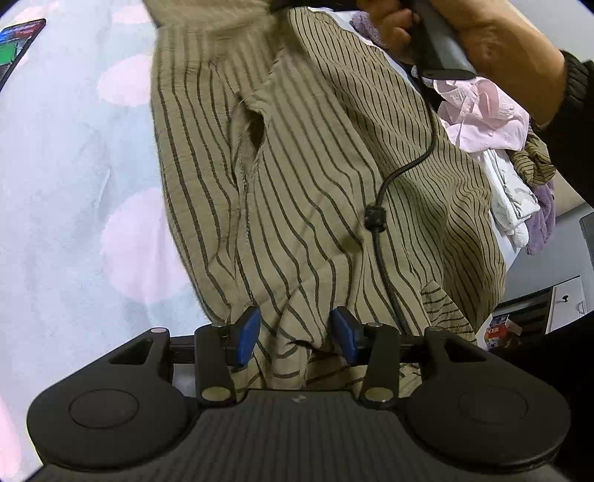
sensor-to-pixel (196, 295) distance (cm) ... 14.7
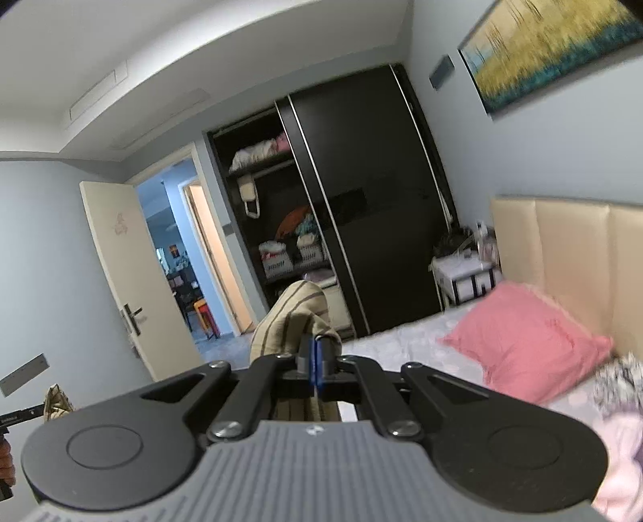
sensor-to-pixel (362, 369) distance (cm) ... 8.7
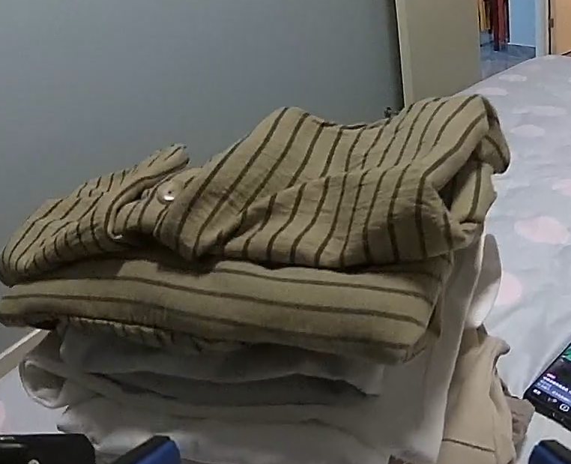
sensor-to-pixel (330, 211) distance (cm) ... 23.1
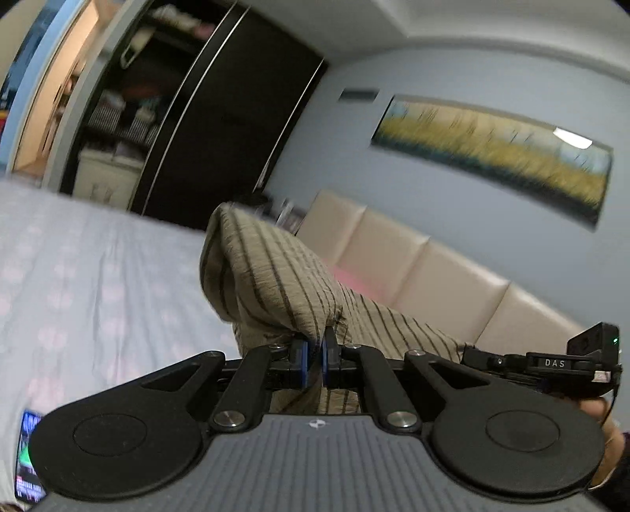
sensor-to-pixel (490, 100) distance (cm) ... 118.3
